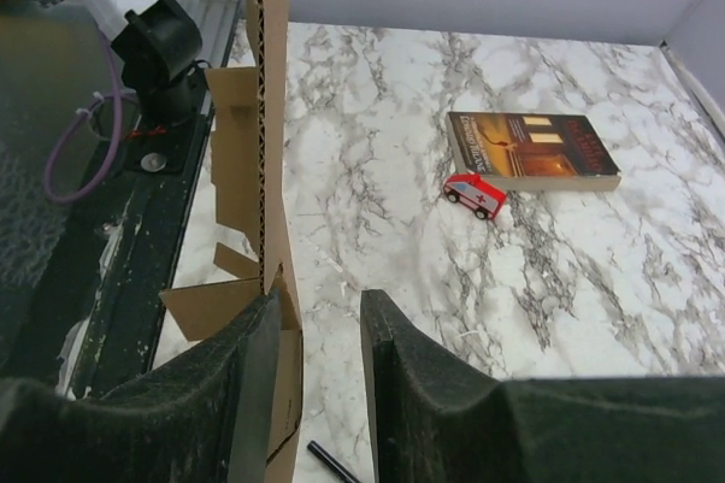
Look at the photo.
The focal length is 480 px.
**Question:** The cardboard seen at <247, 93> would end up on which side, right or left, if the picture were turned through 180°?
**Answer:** Right.

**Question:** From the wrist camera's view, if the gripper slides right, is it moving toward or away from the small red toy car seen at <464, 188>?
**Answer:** Toward.

